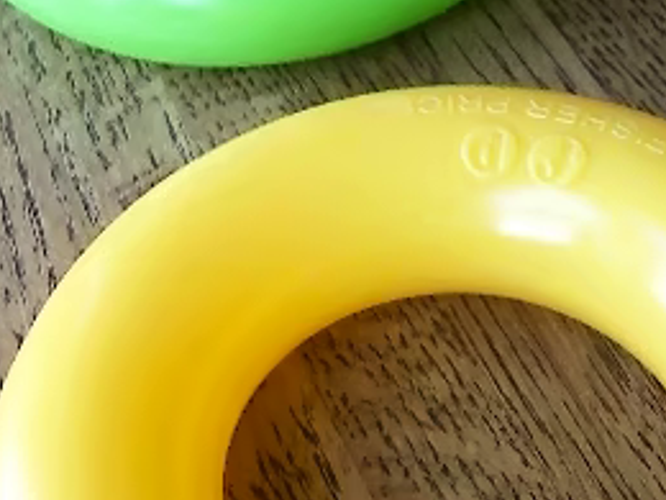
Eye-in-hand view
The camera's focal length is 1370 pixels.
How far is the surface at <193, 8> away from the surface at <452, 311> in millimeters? about 58 mm
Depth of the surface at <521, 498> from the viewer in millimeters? about 146 mm
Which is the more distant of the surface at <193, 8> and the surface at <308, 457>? the surface at <193, 8>
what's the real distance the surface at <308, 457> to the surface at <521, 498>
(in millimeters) about 24 mm
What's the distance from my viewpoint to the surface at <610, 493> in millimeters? about 144 mm
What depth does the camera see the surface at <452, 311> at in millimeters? about 161 mm
